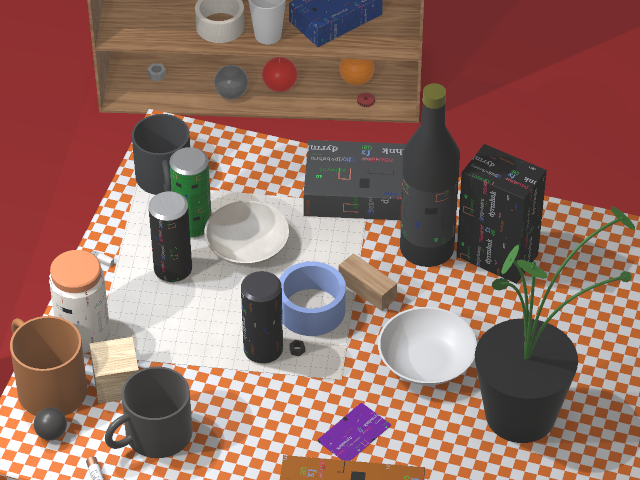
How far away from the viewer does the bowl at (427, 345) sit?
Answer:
Around 3.03 metres.
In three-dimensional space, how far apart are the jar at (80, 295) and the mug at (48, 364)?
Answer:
Around 0.13 metres.
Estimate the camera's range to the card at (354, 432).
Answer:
Around 2.94 metres.
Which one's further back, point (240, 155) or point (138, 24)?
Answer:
Point (138, 24).
